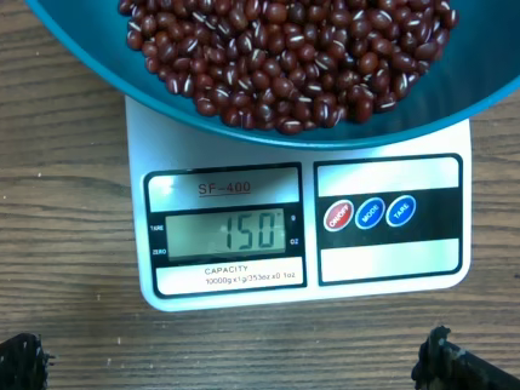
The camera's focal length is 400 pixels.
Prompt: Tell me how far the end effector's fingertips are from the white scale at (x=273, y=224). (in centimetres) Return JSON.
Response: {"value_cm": 8.7}

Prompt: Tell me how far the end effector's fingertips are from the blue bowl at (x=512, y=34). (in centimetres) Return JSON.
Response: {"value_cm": 12.0}

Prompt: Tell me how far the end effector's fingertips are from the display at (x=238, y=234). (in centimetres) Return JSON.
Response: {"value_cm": 8.3}

